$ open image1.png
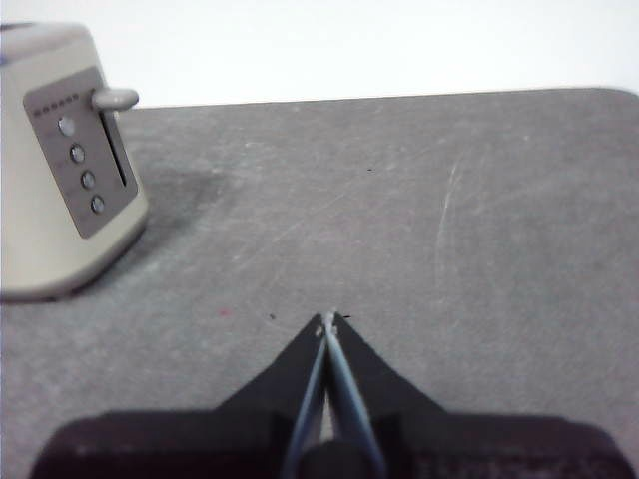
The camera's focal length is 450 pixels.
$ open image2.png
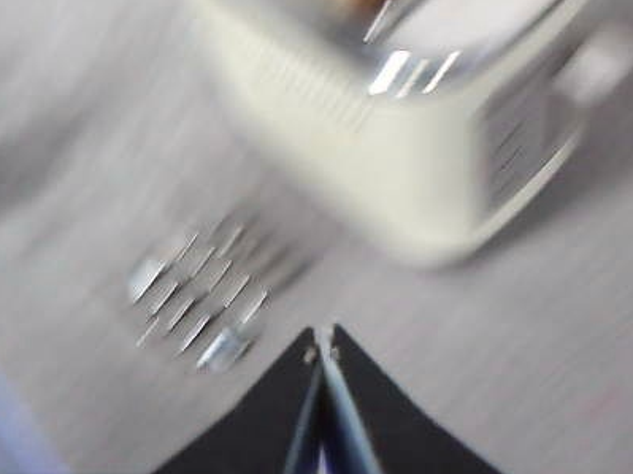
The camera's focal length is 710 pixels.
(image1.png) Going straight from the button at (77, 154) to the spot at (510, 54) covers 59.1 centimetres.
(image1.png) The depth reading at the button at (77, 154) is 32.8 centimetres.
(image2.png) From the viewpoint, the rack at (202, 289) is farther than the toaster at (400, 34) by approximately 17.0 centimetres.
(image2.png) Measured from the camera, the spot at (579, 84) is 35.9 centimetres away.
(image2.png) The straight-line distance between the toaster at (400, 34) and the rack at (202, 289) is 24.8 centimetres.
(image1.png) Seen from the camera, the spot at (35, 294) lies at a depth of 33.6 centimetres.
